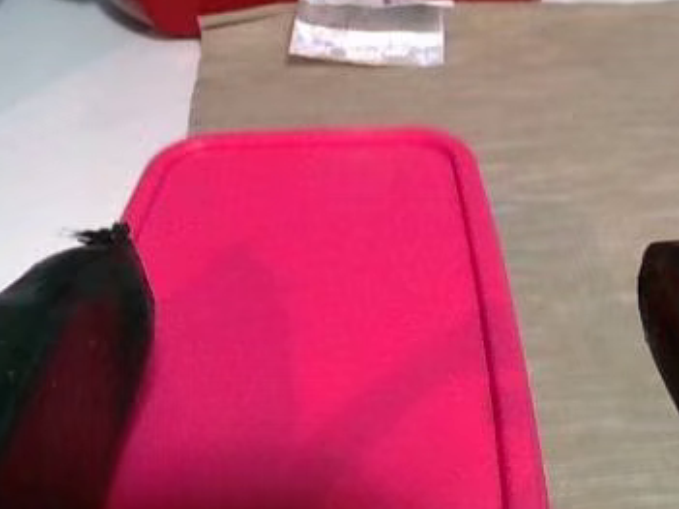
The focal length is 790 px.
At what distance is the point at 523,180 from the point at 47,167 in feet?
0.598

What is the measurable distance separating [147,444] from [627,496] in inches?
4.56

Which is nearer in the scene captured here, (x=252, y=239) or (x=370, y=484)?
(x=370, y=484)

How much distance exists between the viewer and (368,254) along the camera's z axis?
135 mm

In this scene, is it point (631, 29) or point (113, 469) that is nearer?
point (113, 469)

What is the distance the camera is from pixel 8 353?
7.0 cm

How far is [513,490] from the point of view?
9.8 cm

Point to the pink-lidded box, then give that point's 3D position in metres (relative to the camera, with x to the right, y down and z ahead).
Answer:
(337, 368), at (0.000, 0.016, 0.114)

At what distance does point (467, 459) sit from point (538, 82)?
0.270m

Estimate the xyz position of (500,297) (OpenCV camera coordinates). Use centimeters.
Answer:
(2.5, 0.7, 12.5)

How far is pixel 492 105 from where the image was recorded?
32.4cm

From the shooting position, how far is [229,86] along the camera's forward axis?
13.82 inches

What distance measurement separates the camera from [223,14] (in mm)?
388

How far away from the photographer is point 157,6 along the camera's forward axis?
0.389 m

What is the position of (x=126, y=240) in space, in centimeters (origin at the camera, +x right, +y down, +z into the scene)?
(-2.8, -0.2, 10.2)

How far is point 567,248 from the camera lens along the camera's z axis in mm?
244

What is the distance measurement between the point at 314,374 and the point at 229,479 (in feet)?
0.069

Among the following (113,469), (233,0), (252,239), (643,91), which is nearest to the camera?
(113,469)
